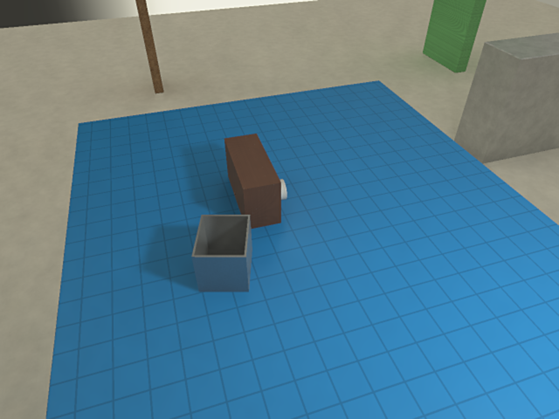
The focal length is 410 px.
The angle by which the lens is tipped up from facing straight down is 50 deg.
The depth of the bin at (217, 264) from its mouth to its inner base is 8 cm.
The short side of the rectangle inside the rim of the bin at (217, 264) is 7 cm.
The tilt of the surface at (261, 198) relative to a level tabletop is 90 deg.
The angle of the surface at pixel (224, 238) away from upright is 0 deg.
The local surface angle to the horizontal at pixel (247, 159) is 0 deg.
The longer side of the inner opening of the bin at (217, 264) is 9 cm.
